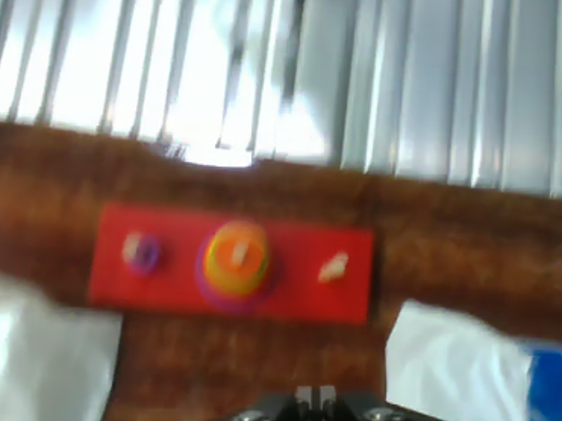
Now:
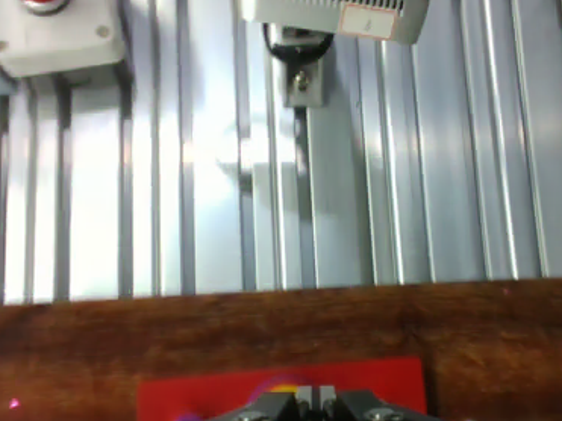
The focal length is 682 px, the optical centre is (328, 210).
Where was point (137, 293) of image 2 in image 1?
[115, 130]
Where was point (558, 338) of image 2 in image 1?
[503, 244]
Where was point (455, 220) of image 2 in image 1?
[427, 121]
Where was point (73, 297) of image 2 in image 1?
[54, 123]
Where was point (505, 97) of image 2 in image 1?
[494, 18]
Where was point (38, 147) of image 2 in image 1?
out of view
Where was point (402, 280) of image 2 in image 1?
[368, 166]
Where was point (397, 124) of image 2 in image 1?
[389, 24]
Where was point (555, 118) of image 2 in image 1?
[537, 47]
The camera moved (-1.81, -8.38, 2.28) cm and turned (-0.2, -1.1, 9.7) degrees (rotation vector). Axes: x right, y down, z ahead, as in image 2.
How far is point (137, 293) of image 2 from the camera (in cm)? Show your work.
Match in image 1: (115, 130)
Lens distortion: small
With the camera's turn undone = (115, 130) rotated by (0.2, 1.1, -9.7) degrees = (119, 164)
Shift in y = 164 - 293 = -129 px
Pixels from centre = 164 - 210 = -46 px
Depth = (focal length · move down - pixels from centre · move ahead) / shift = (682 · (-8.38) - (-46) · 2.28) / (-129) = (-5715.16 - (-104.88)) / (-129) = -5610.28 / (-129) = 43.5 cm
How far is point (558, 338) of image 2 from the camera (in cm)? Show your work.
Match in image 1: (503, 244)
Lens distortion: small
With the camera's turn undone = (503, 244) rotated by (0.2, 1.1, -9.7) degrees = (520, 211)
Shift in y = 211 - 338 = -127 px
Pixels from centre = 211 - 210 = 1 px
Depth = (focal length · move down - pixels from centre · move ahead) / shift = (682 · (-8.38) - 1 · 2.28) / (-127) = (-5715.16 - 2.28) / (-127) = -5717.44 / (-127) = 45.0 cm
